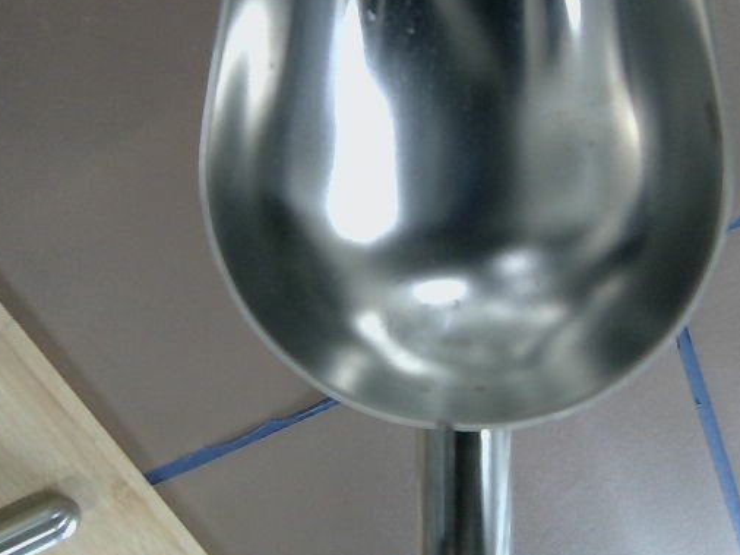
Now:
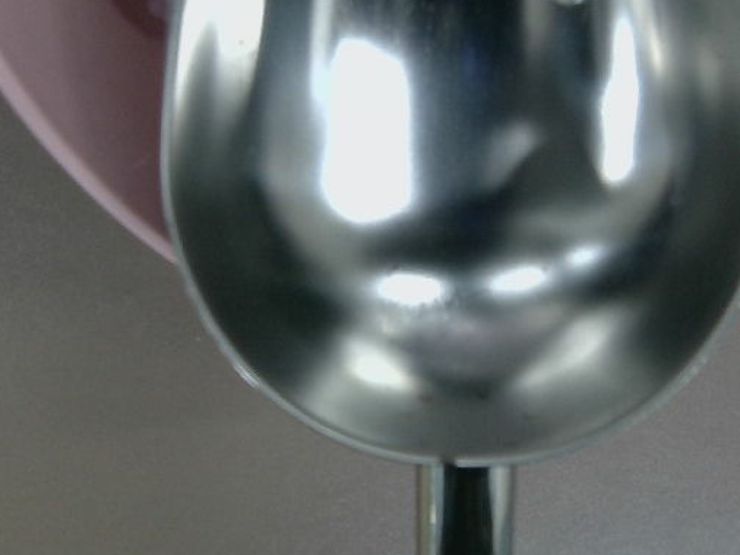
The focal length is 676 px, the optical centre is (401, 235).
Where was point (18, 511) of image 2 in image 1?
[14, 198]
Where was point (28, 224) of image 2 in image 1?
out of view
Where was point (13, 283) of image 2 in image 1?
out of view
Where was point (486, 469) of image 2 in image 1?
moved
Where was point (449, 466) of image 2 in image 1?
moved
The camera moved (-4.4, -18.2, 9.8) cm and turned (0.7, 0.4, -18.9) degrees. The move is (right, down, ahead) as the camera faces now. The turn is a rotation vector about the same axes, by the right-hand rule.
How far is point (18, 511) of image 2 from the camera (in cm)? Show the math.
Match in image 1: (14, 198)
Lens distortion: small
Without the rotation = (14, 198) rotated by (-0.7, -0.4, 18.9) degrees = (40, 82)
Shift in y = 82 - 511 = -429 px
Pixels from centre = 82 - 235 = -153 px
Depth = (focal length * move down - pixels from centre * move ahead) / shift = (676 * (-18.2) - (-153) * 9.8) / (-429) = (-12303.2 - (-1499.4)) / (-429) = -10803.8 / (-429) = 25.2 cm
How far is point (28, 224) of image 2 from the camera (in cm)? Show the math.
Match in image 1: out of view, so can't triangulate
Estimated depth ≈ 21.7 cm
